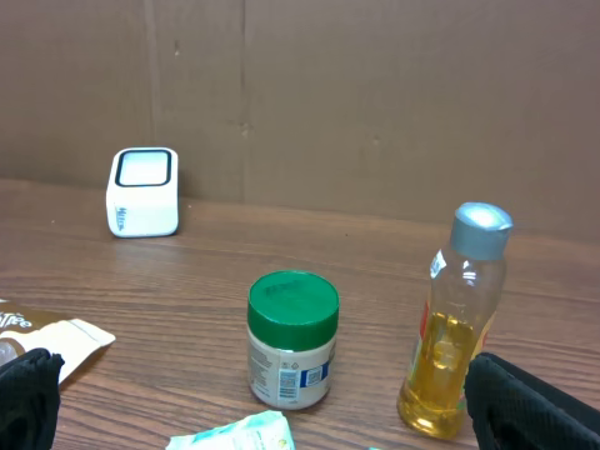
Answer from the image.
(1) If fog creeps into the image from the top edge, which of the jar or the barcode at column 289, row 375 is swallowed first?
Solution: the jar
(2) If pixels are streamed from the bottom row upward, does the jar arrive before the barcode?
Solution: no
